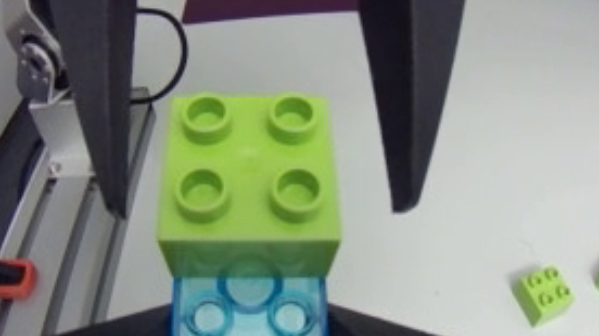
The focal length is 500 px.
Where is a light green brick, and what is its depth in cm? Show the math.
Location: (248, 187)
Opposite edges: (248, 96), (248, 274)
Size in the image = 274 - 96 = 178 px
True size ≈ 3.5 cm
Distance from the camera = focal length * true size / size in the image = 500 * 3.5 / 178 = 9.8 cm
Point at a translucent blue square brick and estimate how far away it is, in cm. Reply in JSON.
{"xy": [248, 321], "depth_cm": 9.4}
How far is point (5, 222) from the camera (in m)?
1.368
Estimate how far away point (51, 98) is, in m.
0.346
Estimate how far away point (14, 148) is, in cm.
161.6
